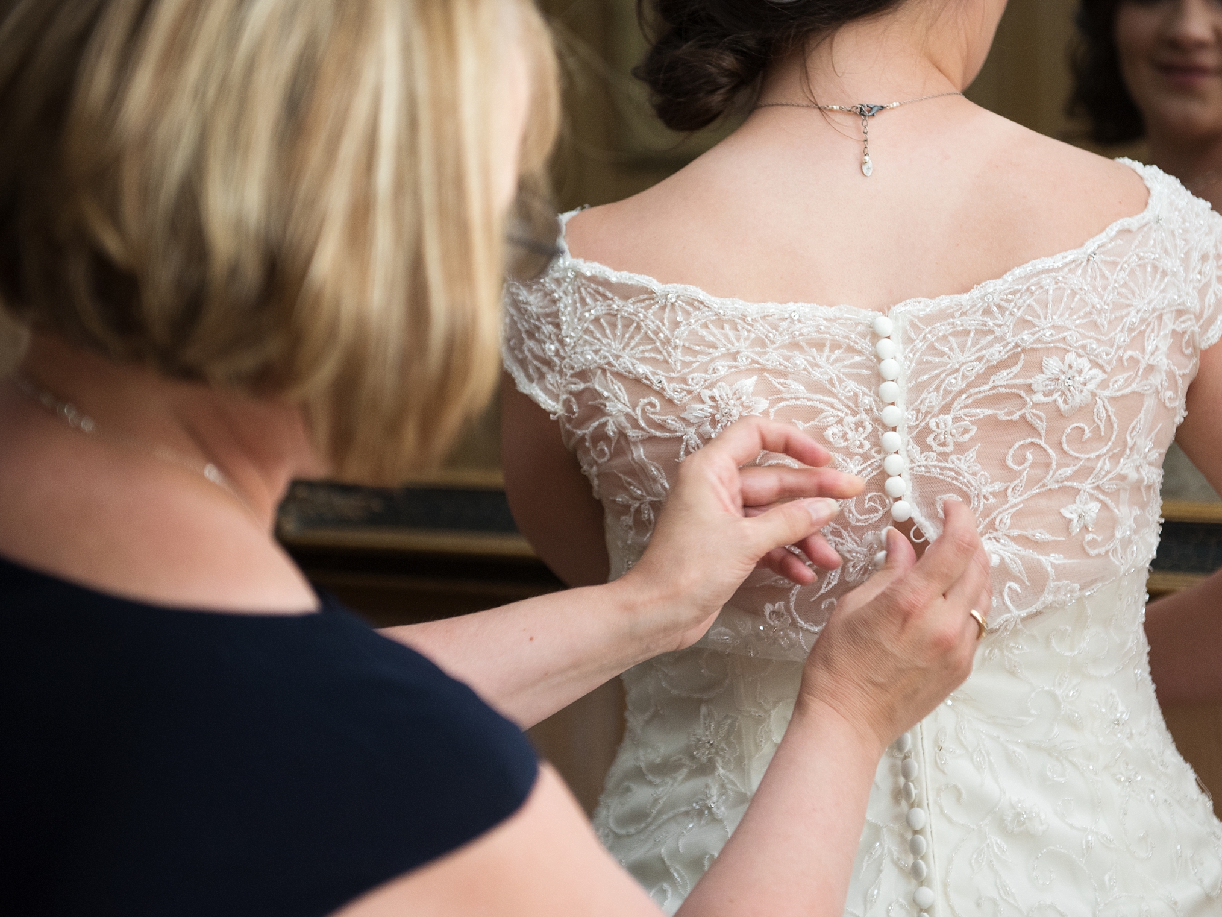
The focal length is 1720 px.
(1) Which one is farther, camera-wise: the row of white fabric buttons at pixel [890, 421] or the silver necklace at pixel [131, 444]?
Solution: The row of white fabric buttons
